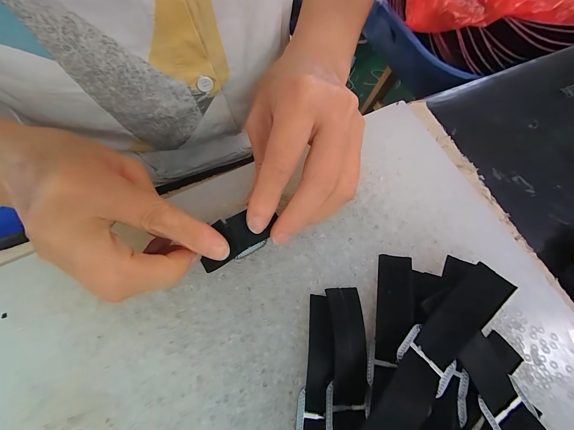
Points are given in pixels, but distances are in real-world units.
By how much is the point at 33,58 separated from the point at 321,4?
19.4cm

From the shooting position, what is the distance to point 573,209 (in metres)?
0.23

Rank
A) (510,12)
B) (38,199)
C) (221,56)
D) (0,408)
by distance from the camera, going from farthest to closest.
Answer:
(510,12), (221,56), (0,408), (38,199)

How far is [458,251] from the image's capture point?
0.17 meters

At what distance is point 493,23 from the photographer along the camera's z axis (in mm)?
360

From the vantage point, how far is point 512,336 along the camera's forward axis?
15.4 cm

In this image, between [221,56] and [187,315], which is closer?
[187,315]

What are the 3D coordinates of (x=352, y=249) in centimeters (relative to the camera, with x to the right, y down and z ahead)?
(4.4, 2.4, 17.5)

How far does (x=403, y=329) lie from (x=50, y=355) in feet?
0.68

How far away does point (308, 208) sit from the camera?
143mm

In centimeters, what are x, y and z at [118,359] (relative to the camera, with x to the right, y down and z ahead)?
(-10.0, 8.6, 15.4)

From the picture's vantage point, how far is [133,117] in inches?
8.07

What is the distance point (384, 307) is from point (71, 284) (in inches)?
7.83

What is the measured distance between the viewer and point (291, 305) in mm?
163

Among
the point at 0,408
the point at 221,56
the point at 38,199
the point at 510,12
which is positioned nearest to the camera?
the point at 38,199

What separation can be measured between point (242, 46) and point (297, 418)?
0.25 meters

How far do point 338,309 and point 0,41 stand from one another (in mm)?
242

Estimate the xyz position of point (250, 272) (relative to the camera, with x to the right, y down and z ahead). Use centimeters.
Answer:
(-2.4, 3.8, 17.0)

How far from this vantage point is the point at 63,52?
157 millimetres

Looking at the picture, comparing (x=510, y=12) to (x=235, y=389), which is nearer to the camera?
(x=235, y=389)

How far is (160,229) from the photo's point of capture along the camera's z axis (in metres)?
0.14

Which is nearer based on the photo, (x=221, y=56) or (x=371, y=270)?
(x=371, y=270)

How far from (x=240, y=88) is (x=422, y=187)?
169 millimetres
